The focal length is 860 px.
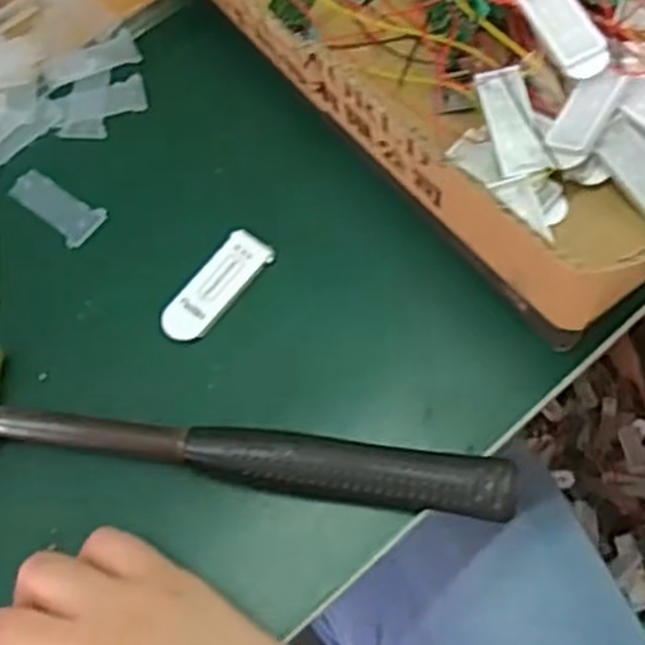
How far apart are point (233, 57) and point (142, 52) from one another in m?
0.048

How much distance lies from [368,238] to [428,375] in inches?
2.66

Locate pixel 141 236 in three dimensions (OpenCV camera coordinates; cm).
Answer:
(-8.4, -4.0, 39.6)

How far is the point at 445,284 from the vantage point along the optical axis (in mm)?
378

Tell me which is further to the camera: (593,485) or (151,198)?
(593,485)

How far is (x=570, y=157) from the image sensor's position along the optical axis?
1.183ft

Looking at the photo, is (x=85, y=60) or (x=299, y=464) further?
(x=85, y=60)

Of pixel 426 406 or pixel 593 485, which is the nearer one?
pixel 426 406

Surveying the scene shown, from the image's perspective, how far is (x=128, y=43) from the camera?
43.5cm

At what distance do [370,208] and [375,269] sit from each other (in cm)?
3.0

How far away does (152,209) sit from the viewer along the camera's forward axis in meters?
0.402

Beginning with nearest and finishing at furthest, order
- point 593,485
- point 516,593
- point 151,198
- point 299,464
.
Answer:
point 299,464 < point 151,198 < point 516,593 < point 593,485

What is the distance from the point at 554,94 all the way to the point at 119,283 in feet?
0.706

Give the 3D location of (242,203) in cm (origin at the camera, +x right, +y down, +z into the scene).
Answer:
(-3.7, -5.6, 40.0)

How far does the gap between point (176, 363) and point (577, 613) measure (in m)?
0.258

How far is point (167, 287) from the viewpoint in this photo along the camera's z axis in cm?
38.3

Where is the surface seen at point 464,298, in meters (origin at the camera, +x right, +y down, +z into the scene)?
(0.062, -0.011, 0.375)

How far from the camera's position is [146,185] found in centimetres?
40.9

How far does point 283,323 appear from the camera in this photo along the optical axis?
0.378 m

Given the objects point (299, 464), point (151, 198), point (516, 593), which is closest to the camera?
point (299, 464)

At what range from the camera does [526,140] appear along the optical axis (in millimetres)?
376

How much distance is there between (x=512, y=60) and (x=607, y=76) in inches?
1.86

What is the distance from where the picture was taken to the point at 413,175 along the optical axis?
0.357 m
